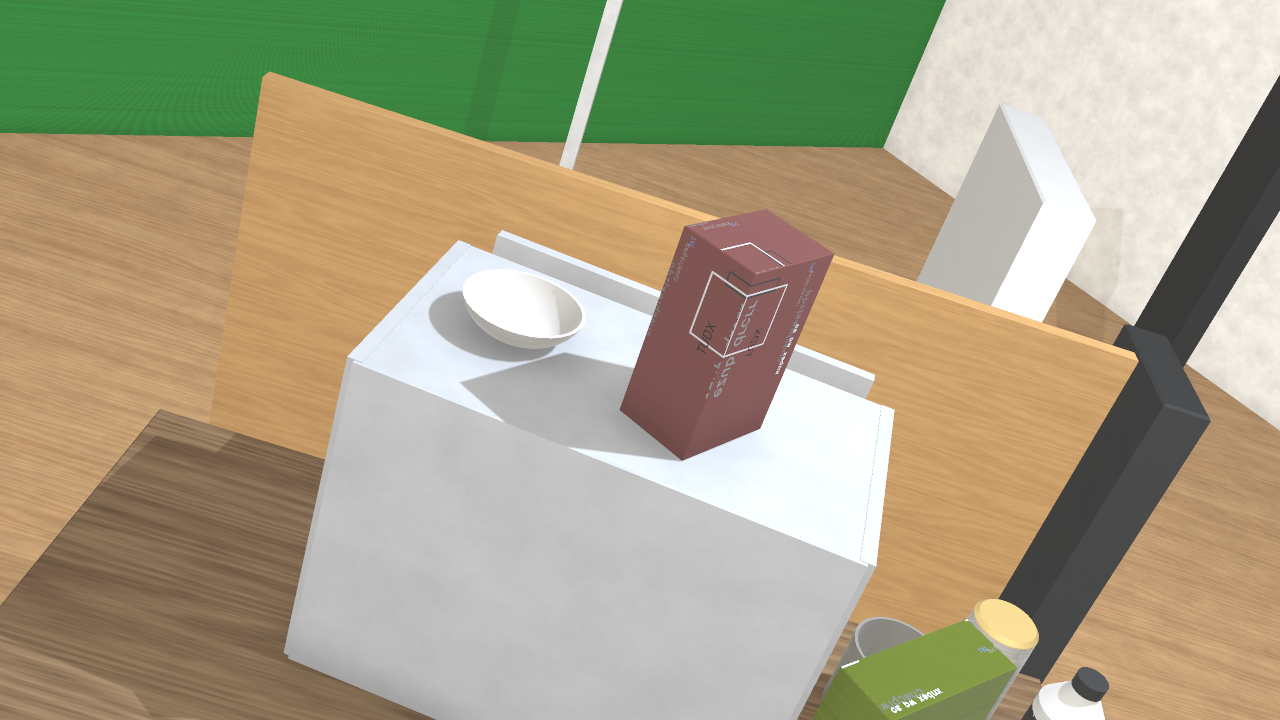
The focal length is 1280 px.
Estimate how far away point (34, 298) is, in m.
2.53
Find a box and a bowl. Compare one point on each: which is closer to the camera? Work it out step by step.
Box: pixel (724, 330), depth ≈ 90.2 cm
Bowl: pixel (522, 308), depth ≈ 106.4 cm
Depths: 90.2 < 106.4
Answer: box
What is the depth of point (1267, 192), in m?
2.60
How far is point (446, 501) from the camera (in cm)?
97.5
